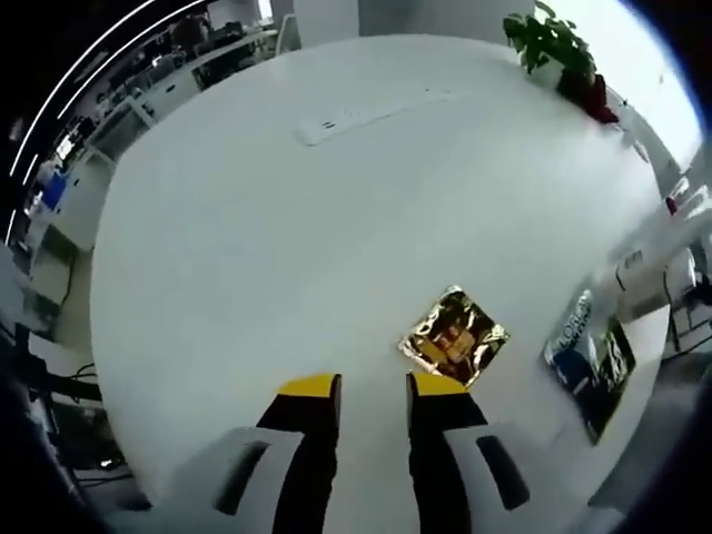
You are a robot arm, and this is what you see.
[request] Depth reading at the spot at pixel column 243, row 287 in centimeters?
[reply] 19.0 centimeters
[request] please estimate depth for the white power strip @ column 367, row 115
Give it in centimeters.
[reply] 28.5 centimeters
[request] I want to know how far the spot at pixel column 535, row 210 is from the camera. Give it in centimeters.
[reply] 20.7 centimeters
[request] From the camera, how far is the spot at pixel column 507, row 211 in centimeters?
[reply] 20.7 centimeters
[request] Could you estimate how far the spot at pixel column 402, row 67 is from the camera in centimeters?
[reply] 38.4 centimeters
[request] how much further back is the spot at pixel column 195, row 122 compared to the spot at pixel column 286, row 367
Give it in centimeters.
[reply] 19.0 centimeters
